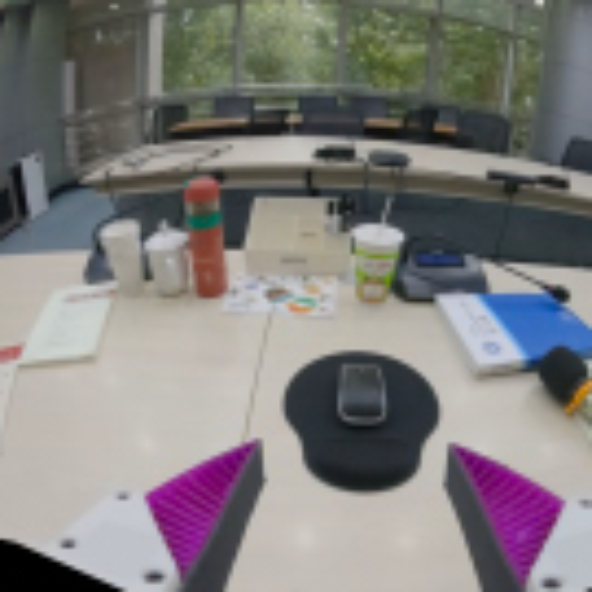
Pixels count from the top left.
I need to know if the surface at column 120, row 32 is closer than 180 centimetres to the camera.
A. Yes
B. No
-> B
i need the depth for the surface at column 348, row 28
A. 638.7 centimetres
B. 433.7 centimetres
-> B
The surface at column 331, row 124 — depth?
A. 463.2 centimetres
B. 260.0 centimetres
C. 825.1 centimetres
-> B
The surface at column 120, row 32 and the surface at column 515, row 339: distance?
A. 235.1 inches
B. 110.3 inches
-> A
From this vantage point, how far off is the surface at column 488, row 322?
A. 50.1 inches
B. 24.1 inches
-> B
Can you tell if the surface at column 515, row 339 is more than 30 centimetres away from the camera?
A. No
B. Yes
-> B
